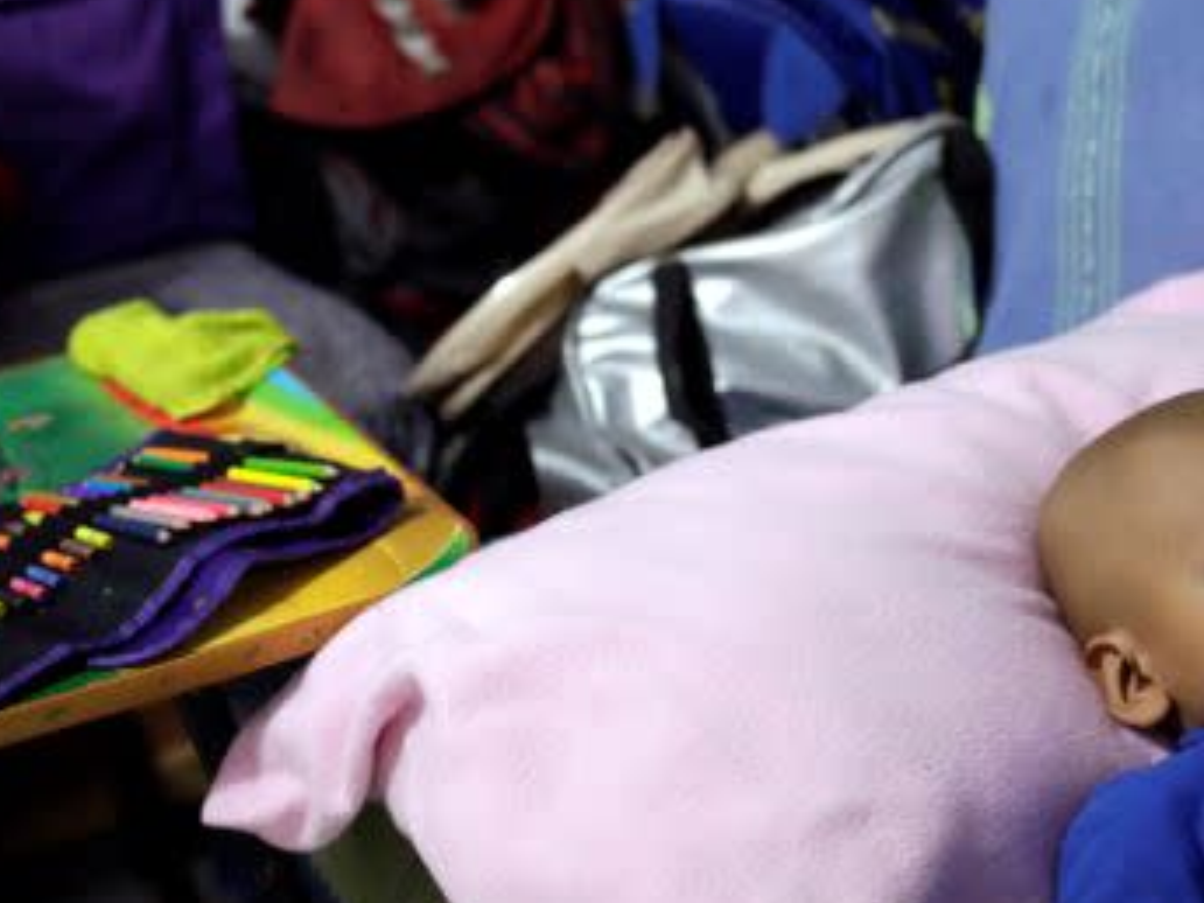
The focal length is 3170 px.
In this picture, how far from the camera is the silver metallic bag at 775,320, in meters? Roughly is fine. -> roughly 1.98 meters
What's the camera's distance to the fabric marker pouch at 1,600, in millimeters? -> roughly 1516 millimeters
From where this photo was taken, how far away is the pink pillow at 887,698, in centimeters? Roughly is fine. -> roughly 140 centimeters
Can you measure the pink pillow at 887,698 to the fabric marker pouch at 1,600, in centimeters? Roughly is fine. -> roughly 43 centimeters
